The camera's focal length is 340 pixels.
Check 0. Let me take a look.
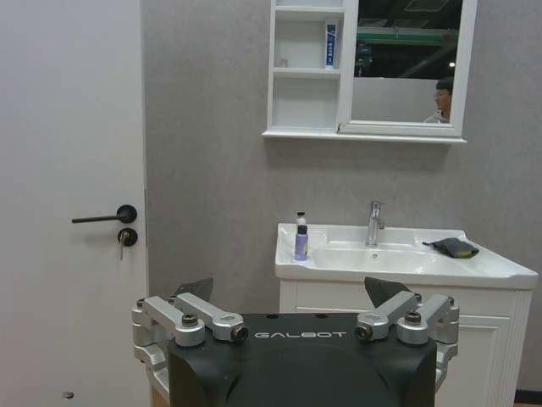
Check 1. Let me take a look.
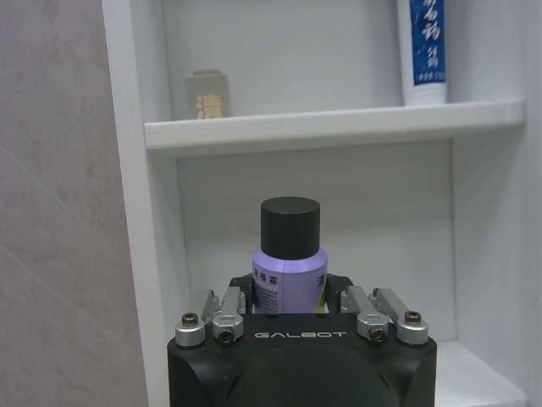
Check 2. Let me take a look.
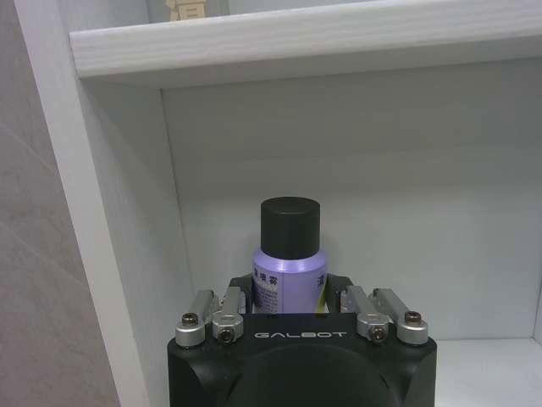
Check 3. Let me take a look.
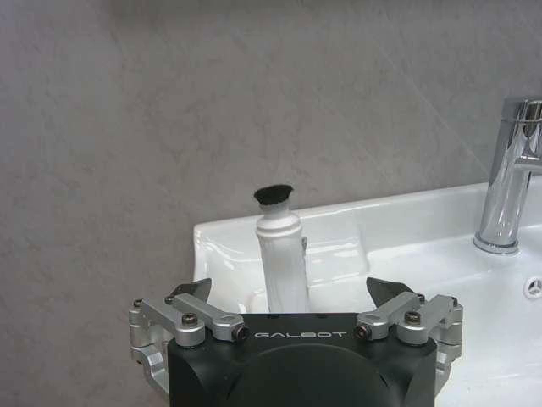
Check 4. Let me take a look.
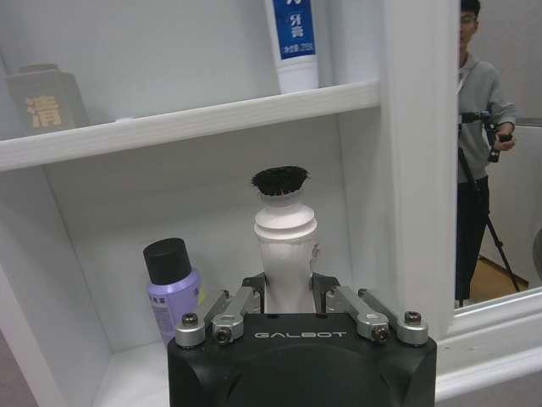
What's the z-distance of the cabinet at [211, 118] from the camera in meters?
0.20
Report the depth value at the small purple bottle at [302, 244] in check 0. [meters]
1.16
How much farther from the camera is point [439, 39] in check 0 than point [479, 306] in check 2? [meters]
1.01
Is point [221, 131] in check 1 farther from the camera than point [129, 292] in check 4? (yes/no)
no
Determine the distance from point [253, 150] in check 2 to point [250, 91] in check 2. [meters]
0.04
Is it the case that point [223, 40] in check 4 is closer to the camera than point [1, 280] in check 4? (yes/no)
no
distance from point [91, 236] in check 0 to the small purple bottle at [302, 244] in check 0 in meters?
0.65
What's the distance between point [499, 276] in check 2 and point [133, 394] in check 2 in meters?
0.25
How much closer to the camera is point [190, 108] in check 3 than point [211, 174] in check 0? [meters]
1.05
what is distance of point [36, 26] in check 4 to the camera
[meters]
0.24
